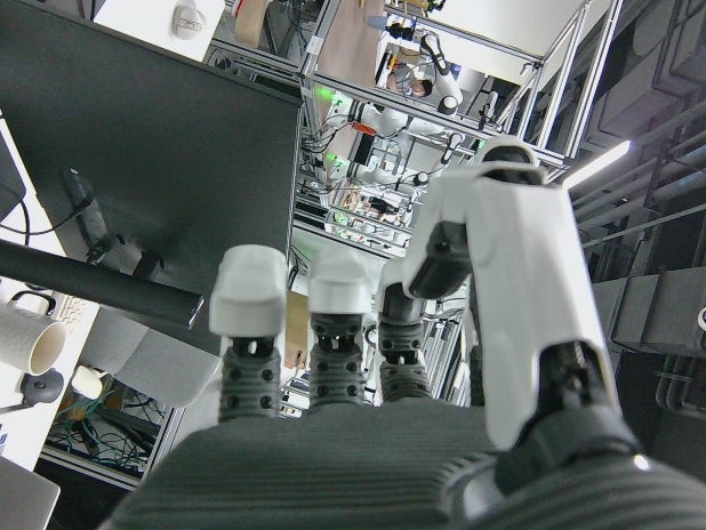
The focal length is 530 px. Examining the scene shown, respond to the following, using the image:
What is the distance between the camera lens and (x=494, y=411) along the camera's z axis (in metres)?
0.114

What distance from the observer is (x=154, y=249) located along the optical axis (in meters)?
0.627

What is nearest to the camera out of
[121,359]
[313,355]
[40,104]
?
[313,355]

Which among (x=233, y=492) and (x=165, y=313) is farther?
(x=165, y=313)

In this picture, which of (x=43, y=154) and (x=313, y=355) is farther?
(x=43, y=154)

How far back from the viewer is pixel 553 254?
0.118 m

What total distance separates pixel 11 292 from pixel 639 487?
0.900 metres

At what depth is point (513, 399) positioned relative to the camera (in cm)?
10.9

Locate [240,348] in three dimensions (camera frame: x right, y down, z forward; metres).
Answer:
(-0.039, 0.029, 0.182)

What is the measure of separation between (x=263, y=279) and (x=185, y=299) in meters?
0.429

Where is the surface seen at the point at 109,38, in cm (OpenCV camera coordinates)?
(-19.8, -18.4, 43.2)

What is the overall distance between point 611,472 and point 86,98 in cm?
52.4

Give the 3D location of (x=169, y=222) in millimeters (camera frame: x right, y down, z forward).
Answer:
(-200, -47, 579)

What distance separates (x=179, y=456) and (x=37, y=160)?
22.74 inches

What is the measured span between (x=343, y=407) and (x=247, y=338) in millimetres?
58

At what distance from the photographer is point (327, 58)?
236.9 cm

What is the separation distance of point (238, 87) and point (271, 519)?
382 millimetres

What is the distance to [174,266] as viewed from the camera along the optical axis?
25.13 inches

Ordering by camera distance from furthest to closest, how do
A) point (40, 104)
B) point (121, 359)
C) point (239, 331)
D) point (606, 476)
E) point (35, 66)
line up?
point (121, 359)
point (40, 104)
point (35, 66)
point (239, 331)
point (606, 476)

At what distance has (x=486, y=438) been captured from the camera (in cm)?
12.1

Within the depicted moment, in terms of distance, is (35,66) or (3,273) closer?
(35,66)

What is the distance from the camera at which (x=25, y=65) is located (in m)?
0.479

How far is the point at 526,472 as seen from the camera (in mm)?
100
